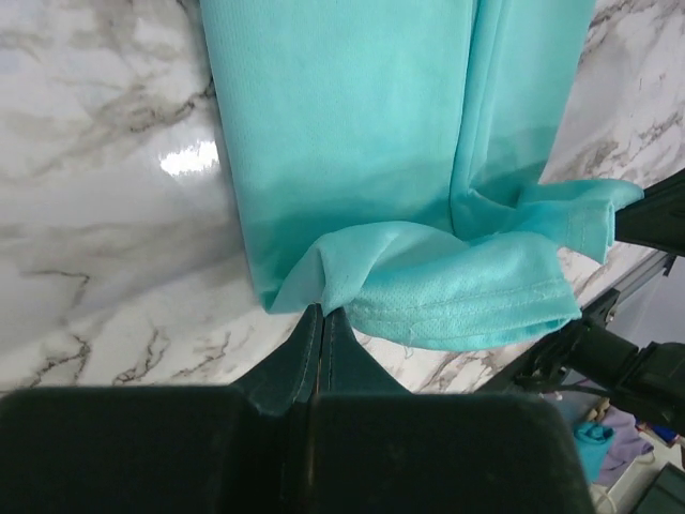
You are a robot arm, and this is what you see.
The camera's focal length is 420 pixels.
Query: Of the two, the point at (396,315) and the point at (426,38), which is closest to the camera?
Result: point at (396,315)
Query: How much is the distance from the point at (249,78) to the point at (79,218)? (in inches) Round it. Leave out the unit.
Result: 3
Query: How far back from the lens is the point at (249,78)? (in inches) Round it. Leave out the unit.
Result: 5
